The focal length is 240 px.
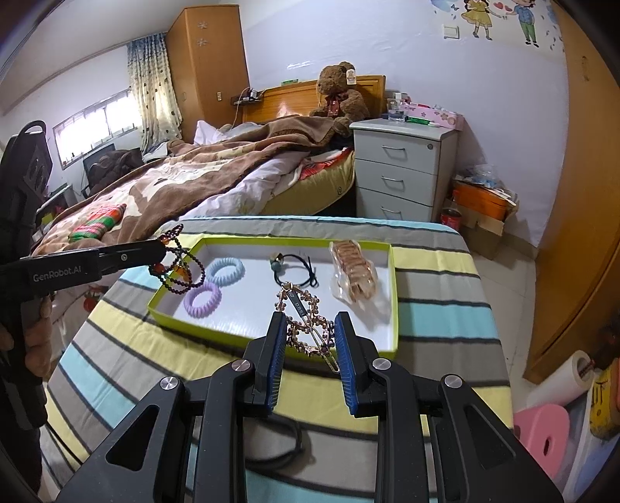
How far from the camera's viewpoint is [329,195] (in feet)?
3.30

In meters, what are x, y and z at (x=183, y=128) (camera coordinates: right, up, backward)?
(-1.383, 1.466, -2.100)

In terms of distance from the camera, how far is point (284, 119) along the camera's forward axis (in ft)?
3.56

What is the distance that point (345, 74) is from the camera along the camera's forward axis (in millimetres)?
921

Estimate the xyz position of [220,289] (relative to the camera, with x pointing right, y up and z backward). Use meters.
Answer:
(-0.114, -0.039, -0.294)

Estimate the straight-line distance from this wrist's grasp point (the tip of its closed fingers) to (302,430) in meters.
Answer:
0.11

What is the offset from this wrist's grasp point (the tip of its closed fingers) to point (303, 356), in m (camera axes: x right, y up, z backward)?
(-0.005, -0.054, -0.082)

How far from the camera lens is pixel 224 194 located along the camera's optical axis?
684mm

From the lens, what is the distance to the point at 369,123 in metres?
0.88

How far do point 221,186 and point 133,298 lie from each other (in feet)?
1.97

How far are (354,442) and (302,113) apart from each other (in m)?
1.84

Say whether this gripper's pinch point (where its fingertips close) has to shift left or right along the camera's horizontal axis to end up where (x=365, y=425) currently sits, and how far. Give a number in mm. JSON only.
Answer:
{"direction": "right", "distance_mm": 46}

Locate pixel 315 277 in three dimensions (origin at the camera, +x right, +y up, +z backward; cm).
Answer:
(0.9, -2.1, -29.4)

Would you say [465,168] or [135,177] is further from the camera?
[135,177]

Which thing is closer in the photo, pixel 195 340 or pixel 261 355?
pixel 261 355

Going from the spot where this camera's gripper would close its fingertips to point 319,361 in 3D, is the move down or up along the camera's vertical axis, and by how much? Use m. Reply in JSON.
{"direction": "down", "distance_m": 0.059}

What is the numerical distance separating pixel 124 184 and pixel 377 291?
1931 millimetres

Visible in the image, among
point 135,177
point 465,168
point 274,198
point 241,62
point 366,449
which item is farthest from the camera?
point 241,62

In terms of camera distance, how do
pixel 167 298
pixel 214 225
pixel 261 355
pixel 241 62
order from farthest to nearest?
1. pixel 241 62
2. pixel 214 225
3. pixel 167 298
4. pixel 261 355

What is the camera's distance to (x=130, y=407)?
0.539 feet

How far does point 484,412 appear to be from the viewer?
0.05 metres

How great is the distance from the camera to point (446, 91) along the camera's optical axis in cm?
85.3

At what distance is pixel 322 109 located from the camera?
1.10m

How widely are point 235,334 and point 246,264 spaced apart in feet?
0.47

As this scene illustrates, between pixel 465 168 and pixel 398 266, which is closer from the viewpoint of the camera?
pixel 398 266

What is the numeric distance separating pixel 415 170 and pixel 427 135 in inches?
6.14

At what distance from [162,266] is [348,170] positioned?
1.01m
